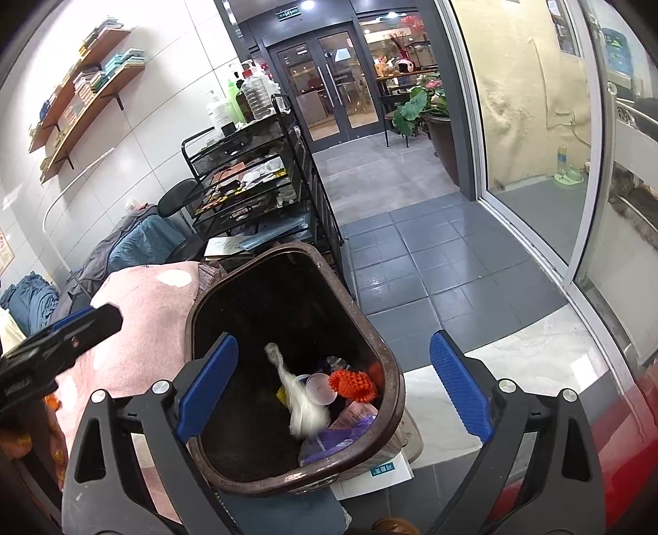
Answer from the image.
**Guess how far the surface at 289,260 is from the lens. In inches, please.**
14.2 inches

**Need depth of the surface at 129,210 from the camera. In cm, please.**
119.7 centimetres

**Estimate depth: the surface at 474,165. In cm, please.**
120.0 centimetres

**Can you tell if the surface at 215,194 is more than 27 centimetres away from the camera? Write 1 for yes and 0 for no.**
1

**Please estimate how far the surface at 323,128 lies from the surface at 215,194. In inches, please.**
149.1 inches

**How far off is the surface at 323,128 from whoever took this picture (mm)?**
3806 millimetres

